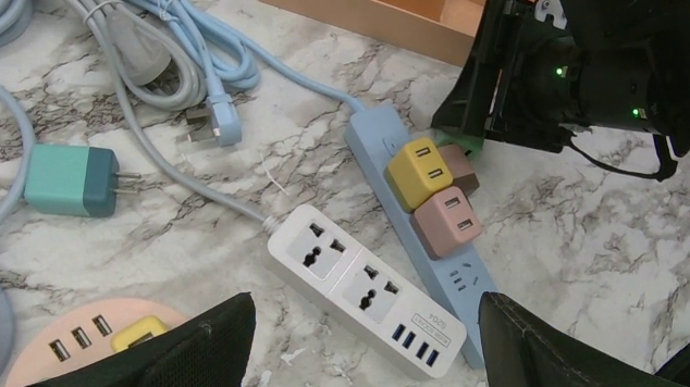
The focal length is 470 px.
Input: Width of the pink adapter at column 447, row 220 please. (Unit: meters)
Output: 0.045m
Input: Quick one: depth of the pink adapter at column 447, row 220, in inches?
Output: 12.9in
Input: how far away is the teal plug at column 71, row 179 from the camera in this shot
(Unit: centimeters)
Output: 29.3cm
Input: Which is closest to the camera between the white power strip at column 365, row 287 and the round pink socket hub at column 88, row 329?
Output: The round pink socket hub
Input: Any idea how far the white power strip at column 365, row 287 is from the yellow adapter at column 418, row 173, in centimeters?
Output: 8.9cm
